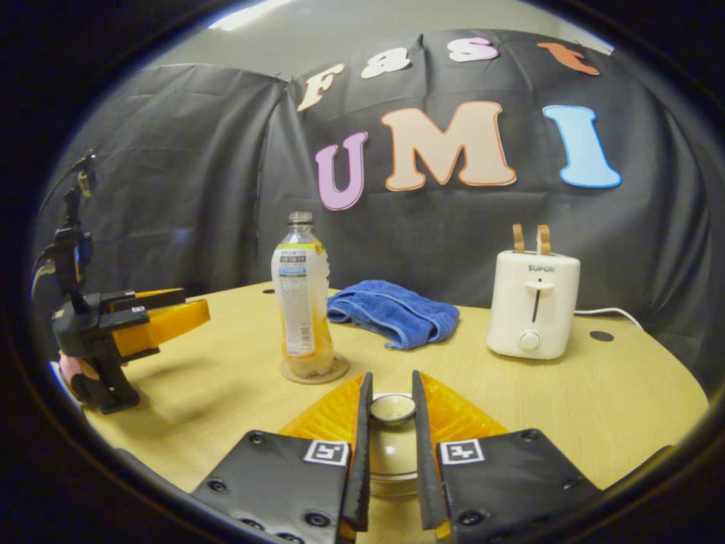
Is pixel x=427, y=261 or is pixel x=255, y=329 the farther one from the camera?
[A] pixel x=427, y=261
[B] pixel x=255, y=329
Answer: [A] pixel x=427, y=261
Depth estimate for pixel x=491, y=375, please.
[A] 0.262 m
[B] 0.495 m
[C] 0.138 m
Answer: [A] 0.262 m
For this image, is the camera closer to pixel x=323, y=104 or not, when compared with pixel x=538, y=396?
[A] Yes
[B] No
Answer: [B] No
